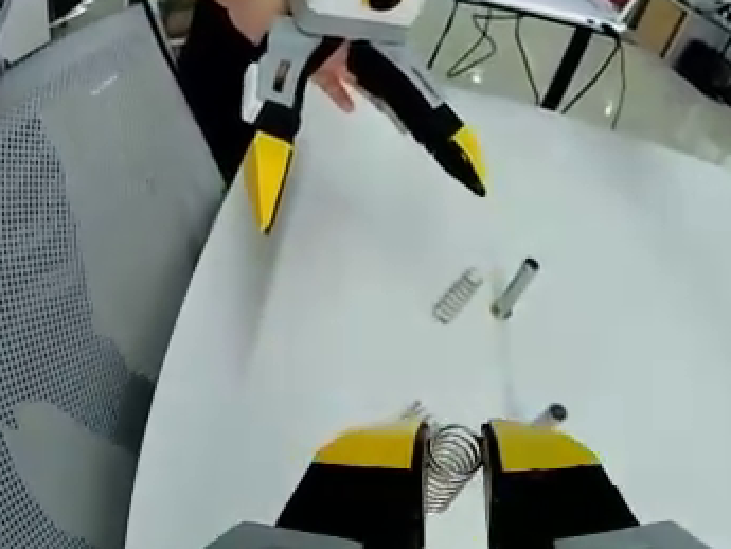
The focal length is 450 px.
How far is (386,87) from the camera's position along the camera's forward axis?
28.1 cm

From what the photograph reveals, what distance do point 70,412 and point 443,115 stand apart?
0.305 metres

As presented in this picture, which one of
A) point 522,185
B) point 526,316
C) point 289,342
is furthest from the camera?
point 522,185

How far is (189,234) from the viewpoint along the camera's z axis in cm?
34.5

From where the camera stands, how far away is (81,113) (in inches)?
8.98

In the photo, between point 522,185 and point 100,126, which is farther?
point 522,185

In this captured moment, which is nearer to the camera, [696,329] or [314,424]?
[314,424]

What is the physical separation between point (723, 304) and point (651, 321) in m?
0.156

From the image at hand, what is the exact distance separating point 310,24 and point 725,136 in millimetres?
3794

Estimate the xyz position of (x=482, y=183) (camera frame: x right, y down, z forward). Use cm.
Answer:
(8.0, -6.3, 29.7)

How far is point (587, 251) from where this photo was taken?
431mm

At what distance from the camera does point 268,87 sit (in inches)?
8.87

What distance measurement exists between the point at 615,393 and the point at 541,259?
0.491 feet

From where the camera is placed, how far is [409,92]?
27.6 cm

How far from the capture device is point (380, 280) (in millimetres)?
354

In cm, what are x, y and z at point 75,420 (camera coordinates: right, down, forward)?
(-18.1, 9.0, 22.2)

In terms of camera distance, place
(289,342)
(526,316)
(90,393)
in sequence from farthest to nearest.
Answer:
1. (526,316)
2. (289,342)
3. (90,393)

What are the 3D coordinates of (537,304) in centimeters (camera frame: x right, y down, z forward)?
(14.7, 2.7, 36.7)

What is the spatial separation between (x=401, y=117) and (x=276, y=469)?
23.7 centimetres

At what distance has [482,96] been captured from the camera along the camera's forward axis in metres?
0.626

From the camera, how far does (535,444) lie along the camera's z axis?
0.311 feet

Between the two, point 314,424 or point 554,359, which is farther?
point 554,359

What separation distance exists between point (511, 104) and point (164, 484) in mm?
652
